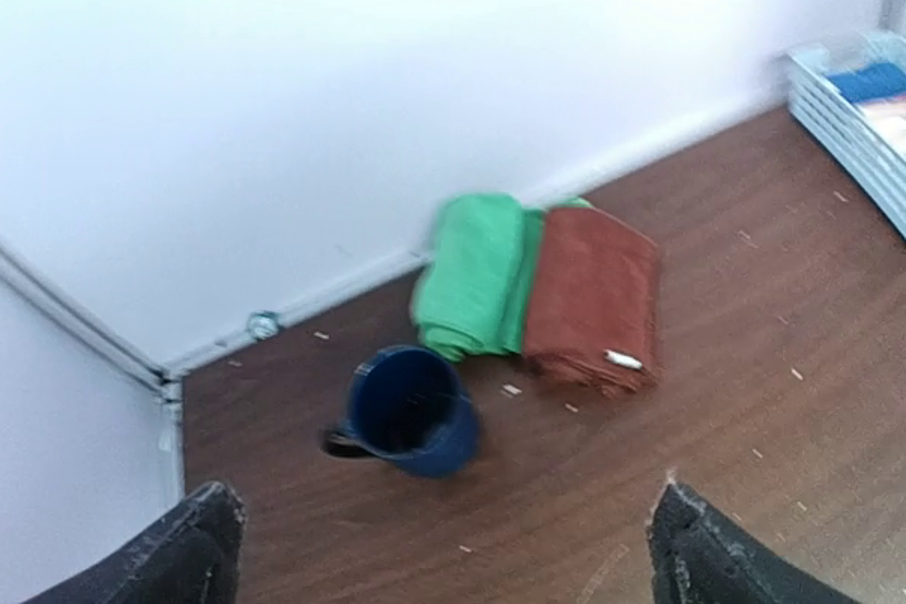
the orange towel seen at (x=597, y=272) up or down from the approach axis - Down.
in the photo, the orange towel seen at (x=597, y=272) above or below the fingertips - Above.
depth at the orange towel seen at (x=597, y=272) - 40.1 centimetres.
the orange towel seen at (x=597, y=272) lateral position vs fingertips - 12.6 centimetres right.
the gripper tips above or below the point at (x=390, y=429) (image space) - Below.
